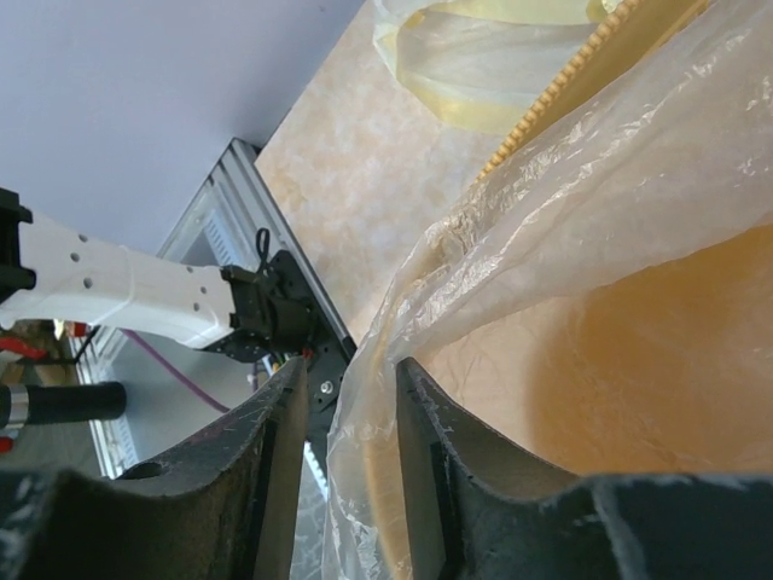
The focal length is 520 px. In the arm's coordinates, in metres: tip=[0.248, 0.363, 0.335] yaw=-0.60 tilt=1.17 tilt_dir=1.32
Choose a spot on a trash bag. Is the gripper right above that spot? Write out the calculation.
Trash bag: at (629, 302)
Going straight down, the gripper lands at: (367, 366)
Offset right in the image: about 0.043 m
Offset up in the image: about 0.032 m
Image right, in the arm's axes = (cos(yaw), sin(yaw)) = (cos(-0.60), sin(-0.60)) = (0.825, -0.565)
Image up, in the arm's axes = (-sin(yaw), cos(yaw)) = (0.565, 0.825)
Move = offset right * image right + offset up * image up = 0.043 * (0.825, -0.565) + 0.032 * (0.565, 0.825) = (0.054, 0.002) m
New position = tip + move = (0.248, 0.363) + (0.054, 0.002) = (0.302, 0.365) m
Distance to move = sqrt(0.054^2 + 0.002^2) = 0.054 m
Lined up (within 0.02 m)? 0.054 >= 0.02, so no
